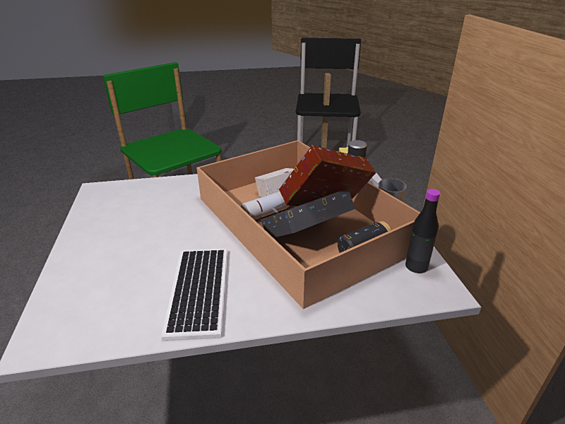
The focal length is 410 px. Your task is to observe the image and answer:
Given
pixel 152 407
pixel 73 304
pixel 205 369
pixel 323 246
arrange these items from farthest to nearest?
pixel 205 369 > pixel 152 407 > pixel 323 246 > pixel 73 304

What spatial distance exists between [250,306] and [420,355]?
1.022m

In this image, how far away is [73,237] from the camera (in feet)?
4.031

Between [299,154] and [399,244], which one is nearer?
[399,244]

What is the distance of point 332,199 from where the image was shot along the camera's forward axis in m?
1.136

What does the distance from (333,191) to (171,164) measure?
1233 millimetres

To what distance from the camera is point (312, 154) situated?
1.051 m

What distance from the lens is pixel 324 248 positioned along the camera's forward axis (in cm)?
117.7

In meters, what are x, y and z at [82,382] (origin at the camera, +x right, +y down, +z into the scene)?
(-0.770, 0.658, 1.598)

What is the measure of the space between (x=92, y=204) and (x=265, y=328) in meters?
0.795

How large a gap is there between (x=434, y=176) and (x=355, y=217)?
0.605 meters

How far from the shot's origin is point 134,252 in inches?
45.96

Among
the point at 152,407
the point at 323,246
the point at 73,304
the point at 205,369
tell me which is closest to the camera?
the point at 73,304

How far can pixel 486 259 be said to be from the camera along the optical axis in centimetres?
144.0

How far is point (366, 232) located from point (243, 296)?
0.369 m

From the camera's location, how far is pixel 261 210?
1270mm

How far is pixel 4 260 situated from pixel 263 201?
172.5cm

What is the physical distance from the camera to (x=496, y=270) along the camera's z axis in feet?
4.568

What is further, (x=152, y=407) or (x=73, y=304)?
(x=152, y=407)

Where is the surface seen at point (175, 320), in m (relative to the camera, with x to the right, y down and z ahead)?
(-0.242, 0.245, 0.937)

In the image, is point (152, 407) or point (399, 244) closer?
point (399, 244)

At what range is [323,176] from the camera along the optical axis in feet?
3.536

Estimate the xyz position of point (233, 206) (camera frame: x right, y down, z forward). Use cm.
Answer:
(-13.9, -1.5, 117.1)
